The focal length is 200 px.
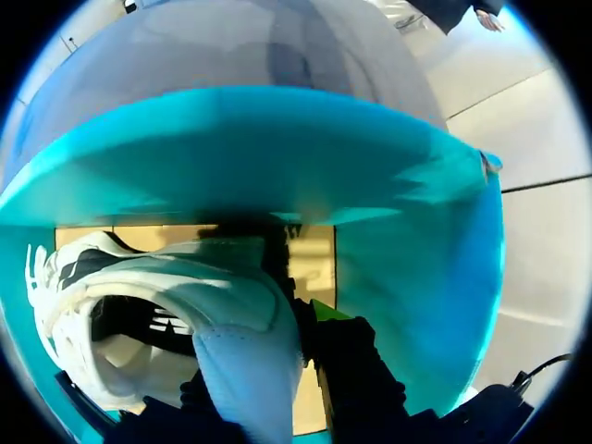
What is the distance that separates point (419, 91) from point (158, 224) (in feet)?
1.312

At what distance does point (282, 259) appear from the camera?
15.9 cm

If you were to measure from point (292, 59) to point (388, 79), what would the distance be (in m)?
0.143

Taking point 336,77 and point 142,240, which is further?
point 336,77

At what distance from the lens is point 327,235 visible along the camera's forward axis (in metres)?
0.166

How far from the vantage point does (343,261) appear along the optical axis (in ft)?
0.501

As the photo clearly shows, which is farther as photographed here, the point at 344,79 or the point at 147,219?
the point at 344,79

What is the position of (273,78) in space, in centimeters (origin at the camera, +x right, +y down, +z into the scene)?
(-2.3, -16.4, 17.1)

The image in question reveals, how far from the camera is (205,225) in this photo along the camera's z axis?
0.148m

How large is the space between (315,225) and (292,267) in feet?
0.131

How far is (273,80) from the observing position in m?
0.171

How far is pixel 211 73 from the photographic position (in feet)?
0.518

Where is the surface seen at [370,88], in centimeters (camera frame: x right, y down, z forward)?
(9.9, -17.9, 19.4)

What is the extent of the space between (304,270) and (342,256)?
34mm

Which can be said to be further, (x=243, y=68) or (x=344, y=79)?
(x=344, y=79)

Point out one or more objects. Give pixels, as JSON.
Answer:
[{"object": "box wall", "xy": [278, 157]}]

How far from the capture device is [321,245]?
16.5 centimetres

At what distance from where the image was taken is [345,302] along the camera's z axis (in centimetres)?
14.7
